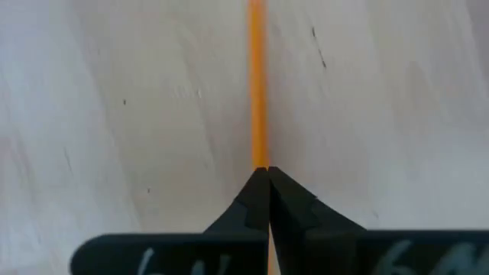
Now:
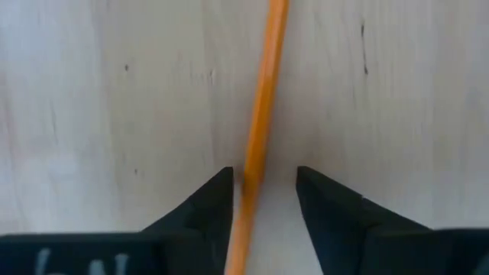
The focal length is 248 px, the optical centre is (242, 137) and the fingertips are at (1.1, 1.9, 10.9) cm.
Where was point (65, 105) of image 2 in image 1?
[75, 144]
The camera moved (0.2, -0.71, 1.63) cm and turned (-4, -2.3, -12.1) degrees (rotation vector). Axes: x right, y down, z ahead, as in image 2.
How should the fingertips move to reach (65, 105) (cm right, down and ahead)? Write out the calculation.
In image 1: (75, 144)
Lens distortion: small
With the camera's turn undone = (75, 144) rotated by (4, 2.3, 12.1) degrees = (92, 93)
Parallax in x = 92 − 65 = 27 px
Pixels from centre = 92 − 242 = -150 px
Depth = (focal length × move right − pixels from centre × move ahead) / parallax = (248 × 0.2 − (-150) × 1.63) / 27 = (49.6 − (-244.5)) / 27 = 294.1 / 27 = 10.9 cm
Right of the camera = (x − centre x) × depth / focal length = (65 − 242) × 10.9 / 248 = -7.8 cm
Down from the camera = (y − centre y) × depth / focal length = (105 − 137) × 10.9 / 248 = -1.4 cm
Offset = (right, down, depth) − fingertips = (-7.8, -1.4, 10.9) − (1.1, 1.9, 10.9) = (-8.9, -3.3, 0.0) cm
If I closed now, would that point be between the fingertips? no
